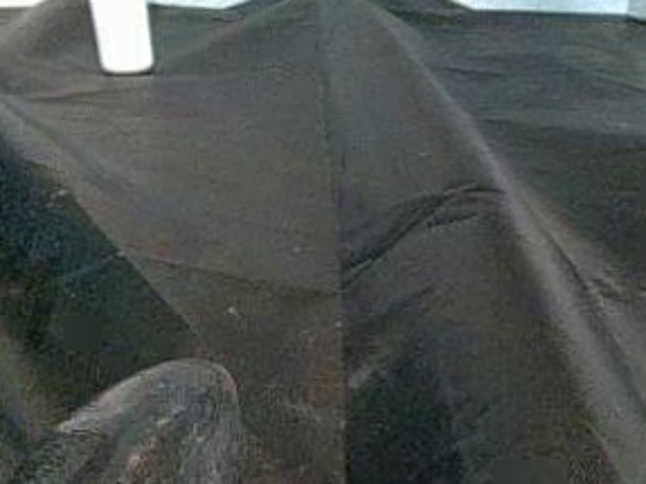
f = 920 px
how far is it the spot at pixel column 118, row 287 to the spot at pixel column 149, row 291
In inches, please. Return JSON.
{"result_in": 0.3}
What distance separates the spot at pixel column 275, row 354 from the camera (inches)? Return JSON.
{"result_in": 8.0}
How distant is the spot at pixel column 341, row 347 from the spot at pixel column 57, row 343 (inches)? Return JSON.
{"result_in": 2.4}
